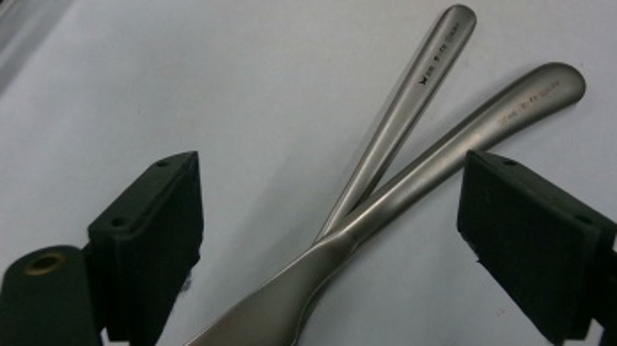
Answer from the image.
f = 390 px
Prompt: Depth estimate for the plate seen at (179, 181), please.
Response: There isn't a plate in this view.

Prompt: Do you have the knife in sight? Answer yes or no.
Response: yes

